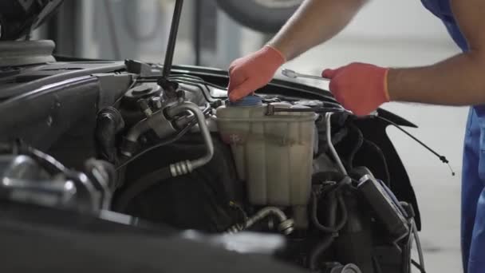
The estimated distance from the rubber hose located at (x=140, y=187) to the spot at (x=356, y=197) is 0.46 metres.
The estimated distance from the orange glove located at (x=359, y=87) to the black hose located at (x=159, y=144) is 0.42 metres.
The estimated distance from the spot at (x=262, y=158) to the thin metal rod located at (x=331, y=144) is 0.27 metres.
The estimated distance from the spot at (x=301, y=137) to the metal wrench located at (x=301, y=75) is 0.19 metres.
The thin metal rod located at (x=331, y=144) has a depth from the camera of 2.36 metres.
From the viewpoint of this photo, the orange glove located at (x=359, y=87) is 2.07 metres away.
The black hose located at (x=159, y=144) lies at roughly 2.06 metres from the camera.
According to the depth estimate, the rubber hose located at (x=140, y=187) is 2.07 metres from the camera.
